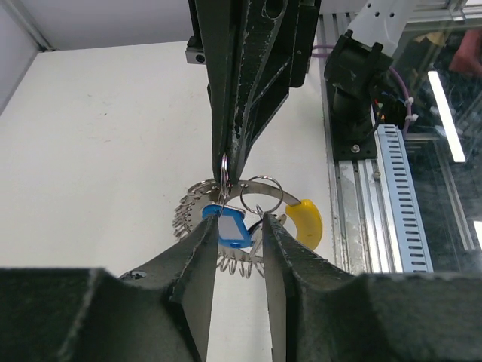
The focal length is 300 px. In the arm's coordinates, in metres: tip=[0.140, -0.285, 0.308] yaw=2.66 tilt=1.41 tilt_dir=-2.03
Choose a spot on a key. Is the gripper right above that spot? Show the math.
Key: pixel (232, 228)
Going straight down, the gripper lands at: (272, 306)
Gap right in the picture ~ -0.009 m
Gap up in the picture ~ 0.005 m
Picture right, in the arm's axes = (cos(yaw), sin(yaw)) = (cos(2.66), sin(2.66)) = (-0.886, 0.463)
Picture up, in the arm's axes = (-sin(yaw), cos(yaw)) = (-0.463, -0.886)
Move = gap right * picture right + gap up * picture up = -0.009 * (-0.886, 0.463) + 0.005 * (-0.463, -0.886) = (0.006, -0.009) m
Goal = tip + move = (0.140, -0.285) + (0.006, -0.009) = (0.146, -0.294) m
Length of the move = sqrt(0.006**2 + (-0.009)**2) = 0.011 m
Lined up (within 0.02 m)? 0.011 < 0.02, so yes
